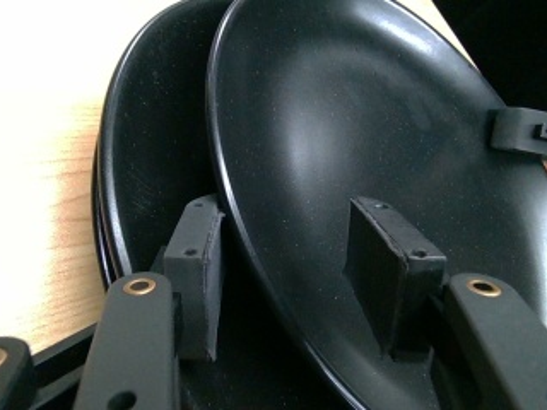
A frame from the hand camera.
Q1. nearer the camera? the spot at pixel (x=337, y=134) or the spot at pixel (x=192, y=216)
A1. The spot at pixel (x=192, y=216).

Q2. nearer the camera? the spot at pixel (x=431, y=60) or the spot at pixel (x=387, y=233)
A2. The spot at pixel (x=387, y=233).

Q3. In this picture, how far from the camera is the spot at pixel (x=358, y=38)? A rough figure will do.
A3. 20 cm.

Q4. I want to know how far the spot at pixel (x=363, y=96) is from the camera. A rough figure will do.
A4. 20 cm.

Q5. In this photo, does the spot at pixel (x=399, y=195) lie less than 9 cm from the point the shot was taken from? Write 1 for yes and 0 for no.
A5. 0

